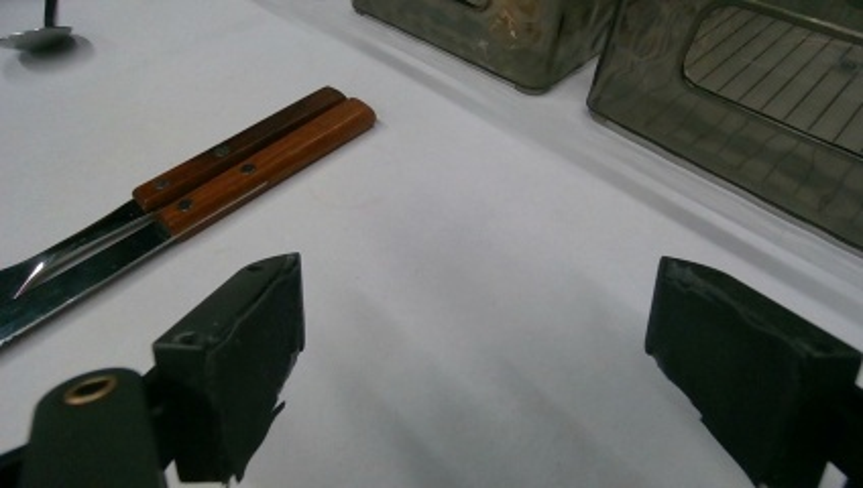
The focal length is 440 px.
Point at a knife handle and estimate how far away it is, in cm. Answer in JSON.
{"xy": [188, 175], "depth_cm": 17.3}
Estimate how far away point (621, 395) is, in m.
0.126
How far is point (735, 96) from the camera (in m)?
0.209
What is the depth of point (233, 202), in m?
0.171
